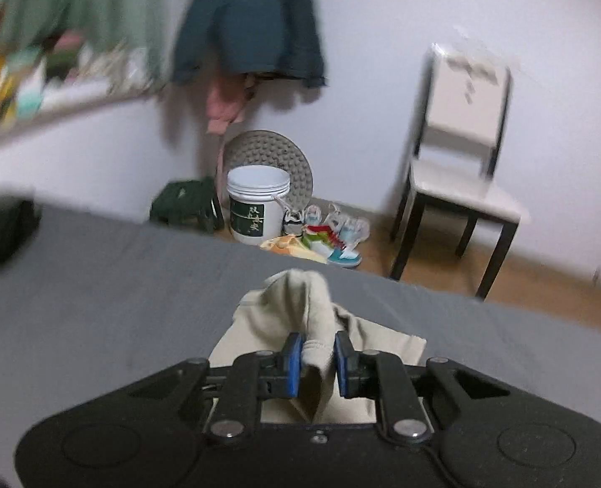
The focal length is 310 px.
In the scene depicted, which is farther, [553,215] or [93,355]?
[553,215]

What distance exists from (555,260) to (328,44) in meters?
1.604

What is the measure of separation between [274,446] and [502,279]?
1510 millimetres

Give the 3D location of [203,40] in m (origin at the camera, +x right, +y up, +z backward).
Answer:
(-0.305, 0.631, -0.774)

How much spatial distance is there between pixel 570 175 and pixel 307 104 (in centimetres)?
134.0

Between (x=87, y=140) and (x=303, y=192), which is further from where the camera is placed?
(x=303, y=192)

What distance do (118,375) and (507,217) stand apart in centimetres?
105.2

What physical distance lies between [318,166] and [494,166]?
0.812 meters

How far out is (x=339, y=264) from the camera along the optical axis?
3.727 ft

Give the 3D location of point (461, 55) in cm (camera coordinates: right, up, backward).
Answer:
(63.6, 78.7, -97.1)

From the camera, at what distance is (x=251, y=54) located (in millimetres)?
885

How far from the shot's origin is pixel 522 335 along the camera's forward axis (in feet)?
0.922

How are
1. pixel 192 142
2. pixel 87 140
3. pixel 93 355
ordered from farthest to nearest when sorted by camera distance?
pixel 192 142 > pixel 87 140 > pixel 93 355

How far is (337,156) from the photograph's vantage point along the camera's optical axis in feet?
4.579

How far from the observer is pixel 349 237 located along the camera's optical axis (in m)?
1.251

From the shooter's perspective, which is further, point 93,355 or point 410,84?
point 410,84

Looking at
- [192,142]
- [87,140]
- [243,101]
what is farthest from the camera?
[192,142]

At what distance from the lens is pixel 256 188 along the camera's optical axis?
1.101 m

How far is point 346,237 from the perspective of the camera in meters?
1.244

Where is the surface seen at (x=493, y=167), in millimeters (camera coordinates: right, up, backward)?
(822, 349, -1126)

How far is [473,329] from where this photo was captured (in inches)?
11.28

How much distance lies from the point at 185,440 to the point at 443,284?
4.113 feet

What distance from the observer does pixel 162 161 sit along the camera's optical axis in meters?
1.205
